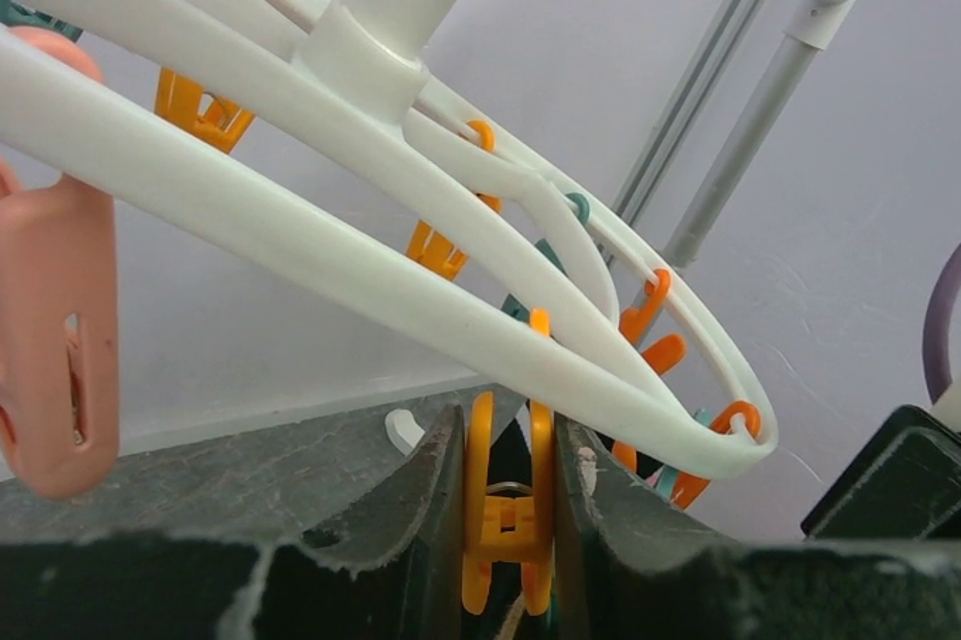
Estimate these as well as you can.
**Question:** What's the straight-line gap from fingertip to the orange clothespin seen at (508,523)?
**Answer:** Close to 33 millimeters.

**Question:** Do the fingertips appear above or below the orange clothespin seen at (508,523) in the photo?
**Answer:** In the photo, the fingertips are above the orange clothespin seen at (508,523).

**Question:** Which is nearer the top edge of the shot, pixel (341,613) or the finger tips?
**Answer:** The finger tips are nearer the top of the shot than pixel (341,613).

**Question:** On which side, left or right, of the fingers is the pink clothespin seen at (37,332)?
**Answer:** My answer: left.

